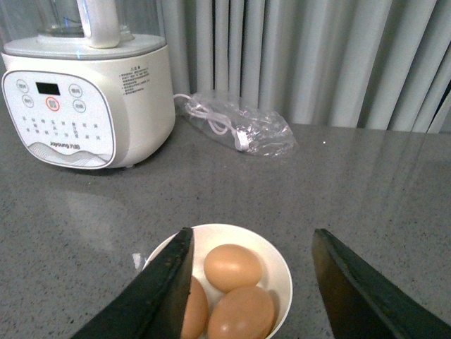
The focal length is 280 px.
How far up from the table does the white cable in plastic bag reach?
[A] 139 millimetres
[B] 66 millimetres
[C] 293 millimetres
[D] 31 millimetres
B
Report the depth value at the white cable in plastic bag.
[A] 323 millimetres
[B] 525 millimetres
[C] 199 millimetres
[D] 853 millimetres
B
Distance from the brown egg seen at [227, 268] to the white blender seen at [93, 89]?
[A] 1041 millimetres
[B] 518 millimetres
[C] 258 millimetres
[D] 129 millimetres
C
